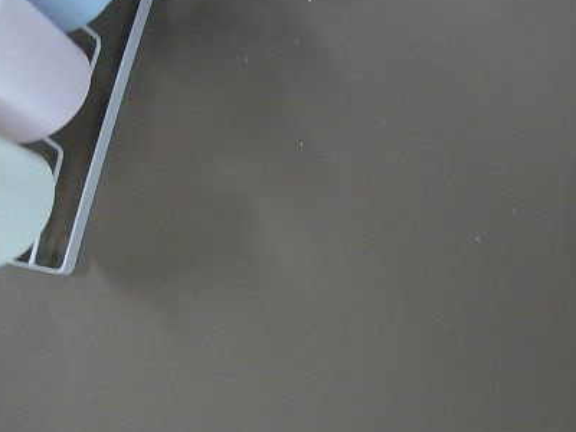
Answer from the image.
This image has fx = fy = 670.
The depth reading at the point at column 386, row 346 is 0.448 meters.
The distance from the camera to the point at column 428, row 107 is 0.472 meters.
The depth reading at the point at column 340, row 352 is 0.453 meters.
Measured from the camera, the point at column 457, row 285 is 0.446 meters away.
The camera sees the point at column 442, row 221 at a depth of 0.456 meters.
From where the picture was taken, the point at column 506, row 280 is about 0.441 meters away.
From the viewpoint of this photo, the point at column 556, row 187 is 0.446 meters away.
